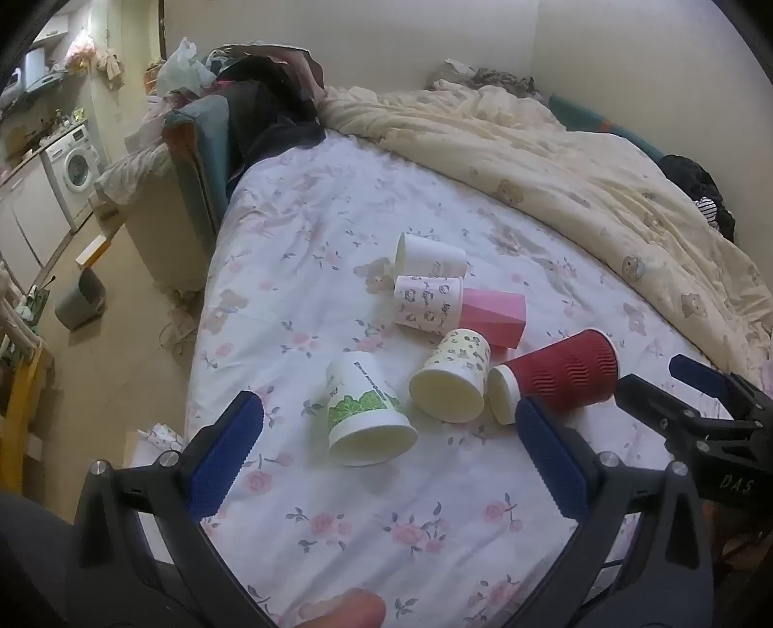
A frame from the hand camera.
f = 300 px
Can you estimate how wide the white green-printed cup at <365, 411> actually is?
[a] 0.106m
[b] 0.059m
b
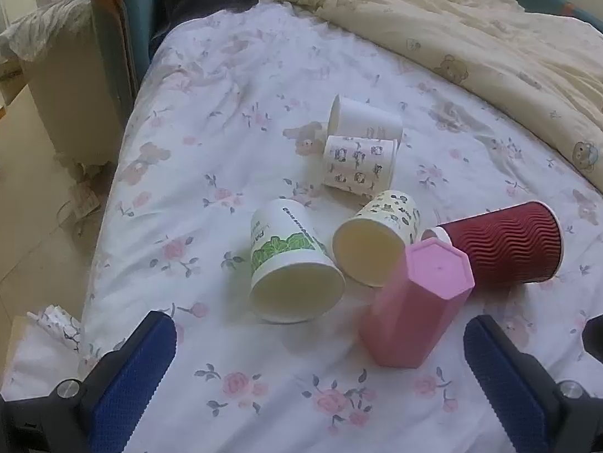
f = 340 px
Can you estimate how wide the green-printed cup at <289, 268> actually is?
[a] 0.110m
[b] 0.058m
b
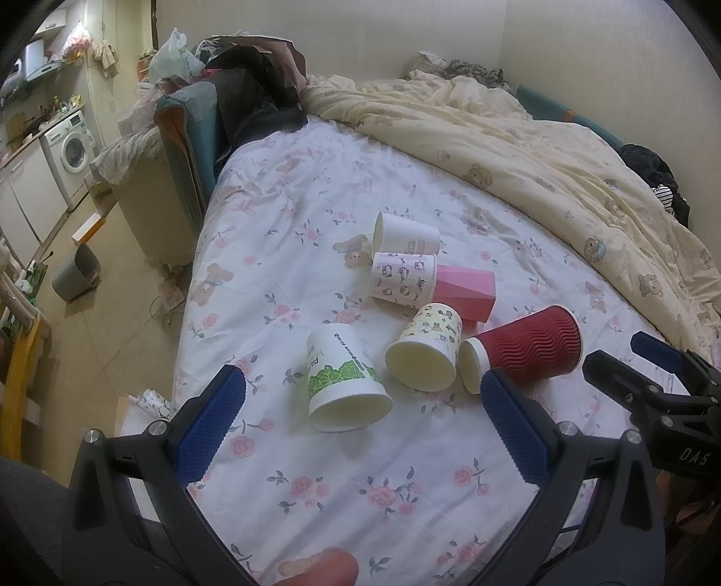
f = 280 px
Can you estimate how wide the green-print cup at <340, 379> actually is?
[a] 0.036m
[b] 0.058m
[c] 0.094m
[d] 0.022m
b
